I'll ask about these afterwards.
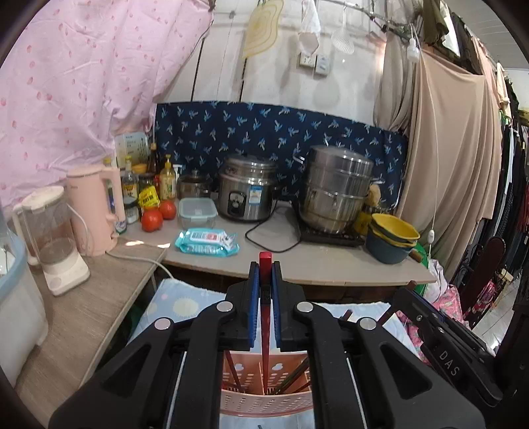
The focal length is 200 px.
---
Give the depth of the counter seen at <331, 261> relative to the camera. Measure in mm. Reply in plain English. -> Approximately 690 mm.
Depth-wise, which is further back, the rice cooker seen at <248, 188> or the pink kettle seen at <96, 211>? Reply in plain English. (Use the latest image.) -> The rice cooker is the farther one.
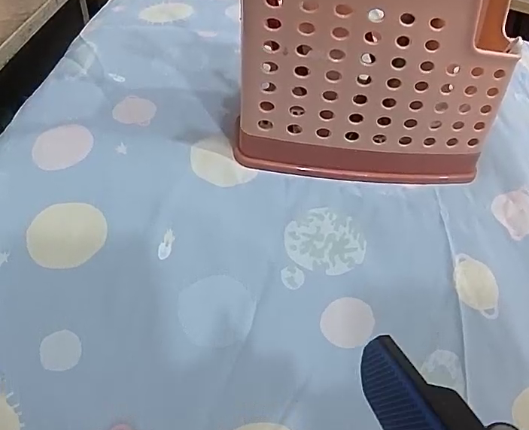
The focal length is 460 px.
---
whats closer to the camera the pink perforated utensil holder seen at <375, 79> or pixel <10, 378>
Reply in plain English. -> Pixel <10, 378> is closer to the camera.
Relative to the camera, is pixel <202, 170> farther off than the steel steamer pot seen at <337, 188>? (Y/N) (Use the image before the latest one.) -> Y
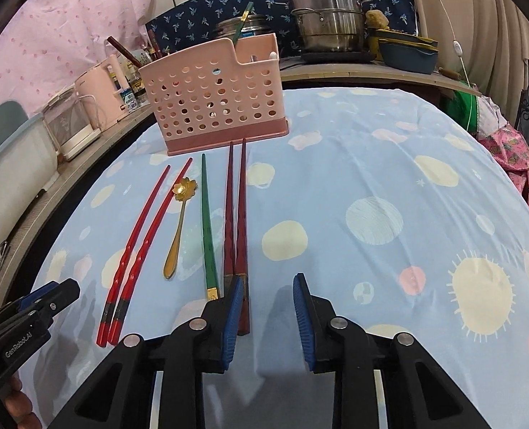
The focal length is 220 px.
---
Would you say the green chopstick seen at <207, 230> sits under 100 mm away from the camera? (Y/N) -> N
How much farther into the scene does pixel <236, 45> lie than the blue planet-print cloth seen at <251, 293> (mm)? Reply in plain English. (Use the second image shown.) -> Around 174 mm deeper.
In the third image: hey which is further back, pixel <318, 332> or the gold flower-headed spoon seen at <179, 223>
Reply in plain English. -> That's the gold flower-headed spoon seen at <179, 223>.
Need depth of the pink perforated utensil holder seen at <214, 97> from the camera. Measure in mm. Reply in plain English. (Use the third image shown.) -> Somewhere near 251 mm.
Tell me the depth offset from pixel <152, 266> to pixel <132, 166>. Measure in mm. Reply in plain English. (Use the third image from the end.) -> About 364 mm further away.
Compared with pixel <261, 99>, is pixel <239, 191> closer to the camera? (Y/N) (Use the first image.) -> Y
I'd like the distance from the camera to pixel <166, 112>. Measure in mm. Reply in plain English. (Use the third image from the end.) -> That's 928 mm.
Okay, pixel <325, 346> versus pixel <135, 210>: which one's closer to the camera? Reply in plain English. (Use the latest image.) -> It's pixel <325, 346>.
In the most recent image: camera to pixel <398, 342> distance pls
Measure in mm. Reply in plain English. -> About 58 mm from the camera.
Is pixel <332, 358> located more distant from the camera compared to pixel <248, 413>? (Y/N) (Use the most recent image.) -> N
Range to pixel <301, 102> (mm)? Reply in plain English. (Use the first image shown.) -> I'd say 1011 mm.
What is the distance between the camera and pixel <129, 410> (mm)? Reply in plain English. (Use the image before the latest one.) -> It's roughly 206 mm from the lens.
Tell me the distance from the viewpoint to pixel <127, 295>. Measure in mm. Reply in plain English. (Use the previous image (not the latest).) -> Roughly 247 mm from the viewpoint.
